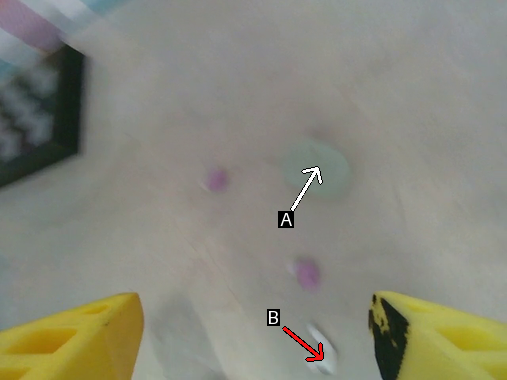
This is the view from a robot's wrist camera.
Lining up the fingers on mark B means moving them 53 mm right and 147 mm down.
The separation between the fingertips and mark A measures 170 mm.
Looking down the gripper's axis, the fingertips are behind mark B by 88 mm.
